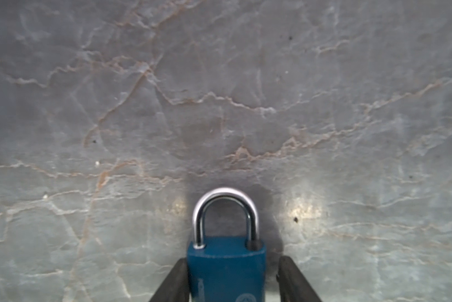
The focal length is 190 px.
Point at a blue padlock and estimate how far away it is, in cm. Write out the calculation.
Location: (226, 261)
Endpoints: (187, 253), (265, 253)
Apparent size = 265 - 187 = 78 px
Actual size ≈ 3.6 cm
Distance from the camera = focal length * actual size / apparent size = 190 * 3.6 / 78 = 8.8 cm
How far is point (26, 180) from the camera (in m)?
0.093
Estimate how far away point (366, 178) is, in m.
0.090
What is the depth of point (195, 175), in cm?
9.1
